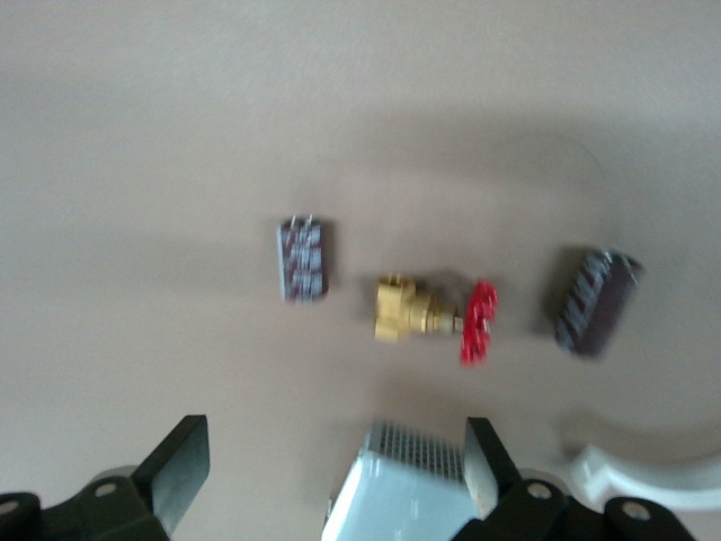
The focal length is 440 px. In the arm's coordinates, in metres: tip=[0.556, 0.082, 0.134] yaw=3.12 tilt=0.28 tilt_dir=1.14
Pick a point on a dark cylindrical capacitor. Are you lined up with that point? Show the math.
Dark cylindrical capacitor: pixel (606, 278)
Spot straight below the gripper: (371, 300)
Offset right in the image ≈ 0.136 m
Offset up in the image ≈ 0.027 m
Image right, in the arm's axes = (cos(yaw), sin(yaw)) = (cos(3.12), sin(3.12)) = (-1.000, 0.022)
Image up, in the arm's axes = (-sin(yaw), cos(yaw)) = (-0.022, -1.000)
Move = offset right × image right + offset up × image up = 0.136 × (-1.000, 0.022) + 0.027 × (-0.022, -1.000) = (-0.137, -0.024) m
New position = tip + move = (0.556, 0.082) + (-0.137, -0.024) = (0.419, 0.058) m
Length of the move = √((-0.137)² + (-0.024)²) = 0.139 m
Lined up (within 0.02 m)? 0.139 ≥ 0.02, so no
